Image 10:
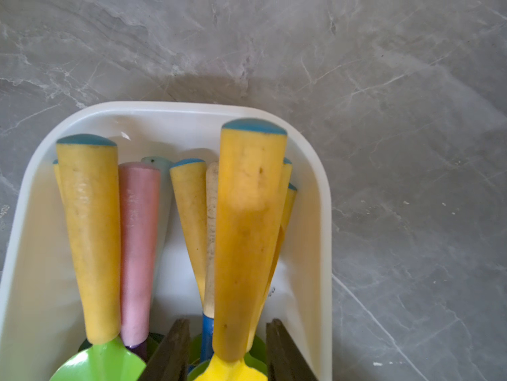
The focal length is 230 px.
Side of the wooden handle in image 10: left.
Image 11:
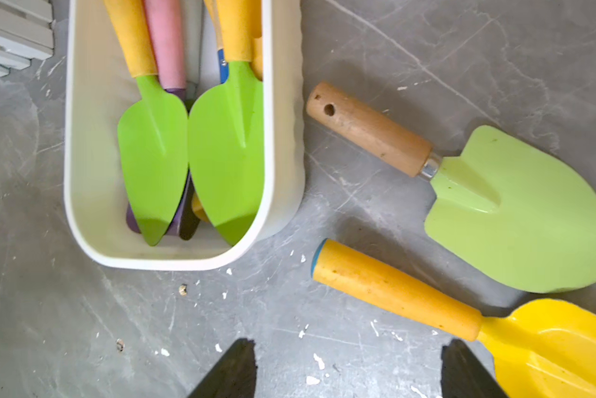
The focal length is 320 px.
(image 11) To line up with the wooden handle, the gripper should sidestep right.
